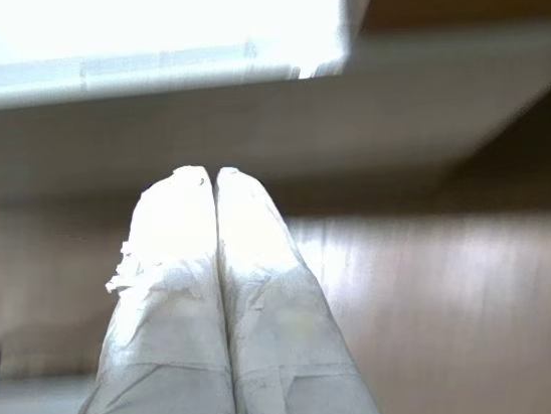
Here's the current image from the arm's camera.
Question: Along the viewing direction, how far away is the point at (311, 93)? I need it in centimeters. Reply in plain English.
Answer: The point at (311, 93) sits about 52.6 centimetres away.

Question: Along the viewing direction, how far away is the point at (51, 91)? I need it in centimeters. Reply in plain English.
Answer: The point at (51, 91) sits about 45.8 centimetres away.

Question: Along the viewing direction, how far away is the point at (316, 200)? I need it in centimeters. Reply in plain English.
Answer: The point at (316, 200) sits about 103.4 centimetres away.

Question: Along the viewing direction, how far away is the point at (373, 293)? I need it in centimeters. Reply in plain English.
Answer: The point at (373, 293) sits about 100.8 centimetres away.

